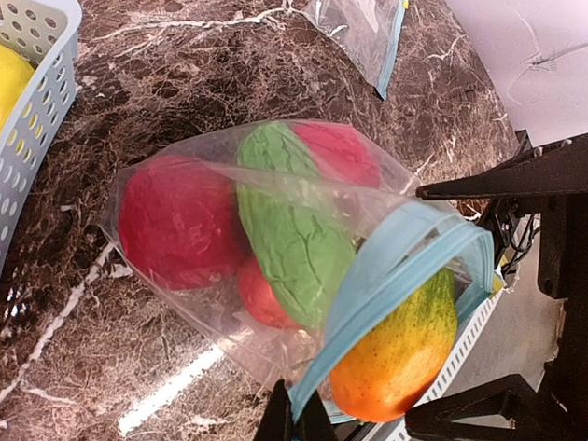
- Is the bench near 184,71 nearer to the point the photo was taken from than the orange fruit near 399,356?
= no
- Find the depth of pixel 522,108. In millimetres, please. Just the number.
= 528
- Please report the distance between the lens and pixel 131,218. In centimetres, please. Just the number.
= 14.4
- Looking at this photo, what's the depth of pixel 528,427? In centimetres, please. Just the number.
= 9.4
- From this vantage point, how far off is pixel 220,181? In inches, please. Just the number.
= 5.7
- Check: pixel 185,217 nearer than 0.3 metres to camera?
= yes
